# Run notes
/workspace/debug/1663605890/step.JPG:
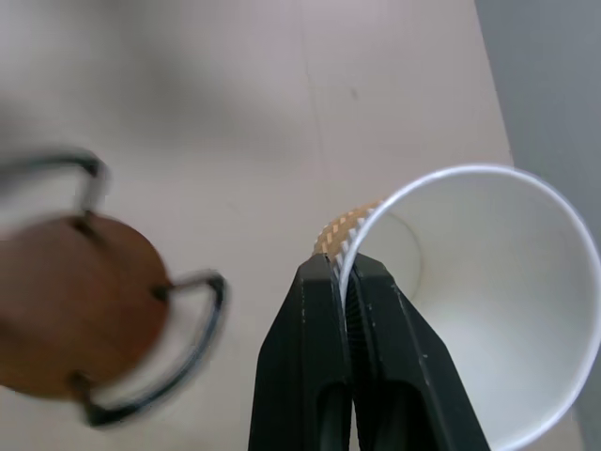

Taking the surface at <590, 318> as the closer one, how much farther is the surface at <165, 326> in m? 0.163
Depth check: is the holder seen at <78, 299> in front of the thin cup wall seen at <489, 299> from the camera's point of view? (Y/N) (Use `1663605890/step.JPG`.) N.
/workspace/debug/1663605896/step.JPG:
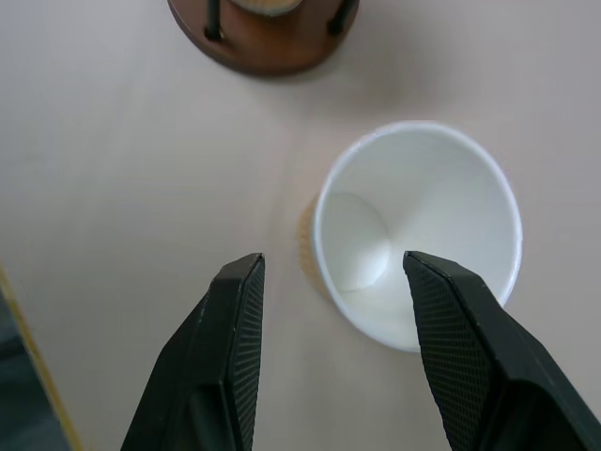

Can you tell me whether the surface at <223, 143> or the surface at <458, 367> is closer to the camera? surface at <458, 367>
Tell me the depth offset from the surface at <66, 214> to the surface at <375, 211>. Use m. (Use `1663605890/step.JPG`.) -0.146
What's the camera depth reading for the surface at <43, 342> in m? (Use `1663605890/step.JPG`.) 0.205
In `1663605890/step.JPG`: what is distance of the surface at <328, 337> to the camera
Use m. 0.063
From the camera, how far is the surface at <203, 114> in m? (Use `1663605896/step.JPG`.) 0.196
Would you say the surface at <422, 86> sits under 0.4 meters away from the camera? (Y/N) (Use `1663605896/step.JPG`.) Y.
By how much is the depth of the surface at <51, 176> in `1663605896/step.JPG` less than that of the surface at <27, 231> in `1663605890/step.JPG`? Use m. 0.036
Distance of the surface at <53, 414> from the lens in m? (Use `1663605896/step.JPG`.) 0.174
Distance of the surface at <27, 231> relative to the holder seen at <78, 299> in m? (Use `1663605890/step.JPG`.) 0.050
